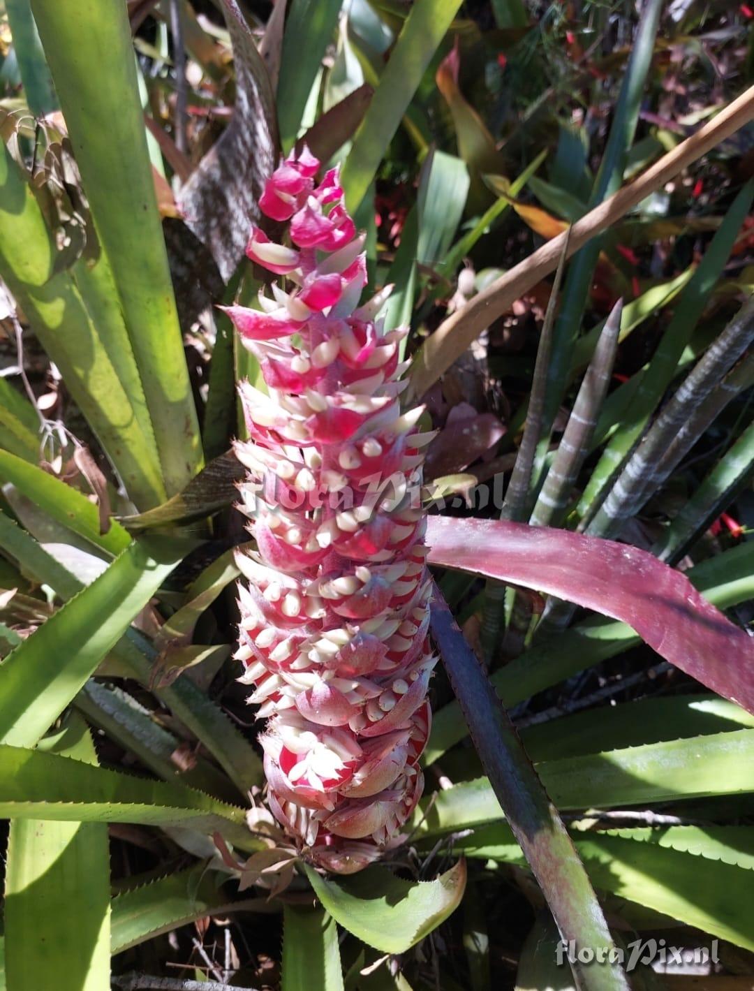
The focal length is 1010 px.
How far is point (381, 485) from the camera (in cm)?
31.6
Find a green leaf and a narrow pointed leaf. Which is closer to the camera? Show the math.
Green leaf: pixel (668, 350), depth: about 52.3 cm
Narrow pointed leaf: pixel (390, 904), depth: about 42.2 cm
Comparison: 42.2 < 52.3
Closer to the camera: narrow pointed leaf
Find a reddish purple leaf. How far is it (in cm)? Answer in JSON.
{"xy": [607, 591], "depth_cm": 34.2}
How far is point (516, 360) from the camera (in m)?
0.680
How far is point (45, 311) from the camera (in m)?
0.459
